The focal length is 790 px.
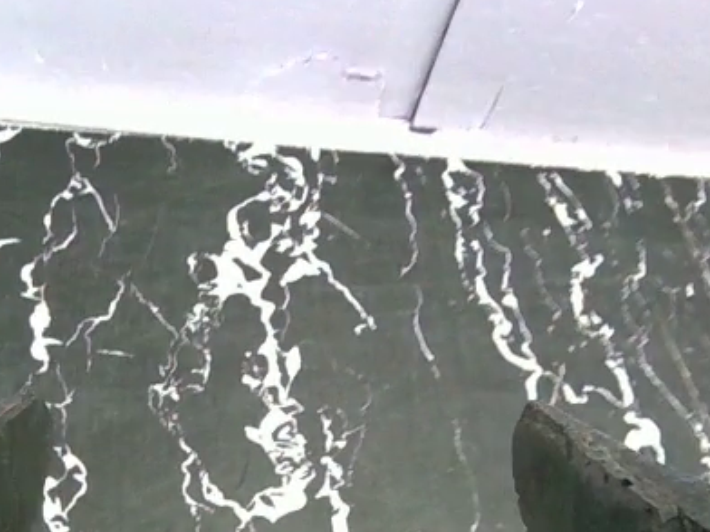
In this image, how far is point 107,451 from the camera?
311mm

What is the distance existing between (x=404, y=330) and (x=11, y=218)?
0.653ft

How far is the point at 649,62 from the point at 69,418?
0.370 m

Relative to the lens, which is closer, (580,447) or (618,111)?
(580,447)

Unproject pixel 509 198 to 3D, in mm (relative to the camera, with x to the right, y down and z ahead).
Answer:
(88, -38, 465)

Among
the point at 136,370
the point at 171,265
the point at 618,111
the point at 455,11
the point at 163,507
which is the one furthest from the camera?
the point at 618,111

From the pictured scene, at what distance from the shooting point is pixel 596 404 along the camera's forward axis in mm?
390

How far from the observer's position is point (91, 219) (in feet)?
1.247

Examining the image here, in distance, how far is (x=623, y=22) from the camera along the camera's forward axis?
0.445 m

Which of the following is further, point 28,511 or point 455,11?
point 455,11

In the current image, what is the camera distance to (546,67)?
1.507ft

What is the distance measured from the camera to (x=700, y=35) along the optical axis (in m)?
0.460

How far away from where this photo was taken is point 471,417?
36.7cm

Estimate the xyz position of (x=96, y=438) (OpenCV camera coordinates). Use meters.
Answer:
(-0.107, 0.072, 0.313)

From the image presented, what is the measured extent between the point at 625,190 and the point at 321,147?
7.46 inches

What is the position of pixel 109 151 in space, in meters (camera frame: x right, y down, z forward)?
(-0.131, -0.061, 0.411)

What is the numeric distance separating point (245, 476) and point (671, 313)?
0.839ft

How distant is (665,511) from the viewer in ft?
0.307

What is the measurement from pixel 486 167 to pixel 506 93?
0.043 m

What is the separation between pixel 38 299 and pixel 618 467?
29.7 cm

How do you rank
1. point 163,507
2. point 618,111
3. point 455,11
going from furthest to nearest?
point 618,111 → point 455,11 → point 163,507

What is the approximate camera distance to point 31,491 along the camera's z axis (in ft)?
0.444

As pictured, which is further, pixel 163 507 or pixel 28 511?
pixel 163 507
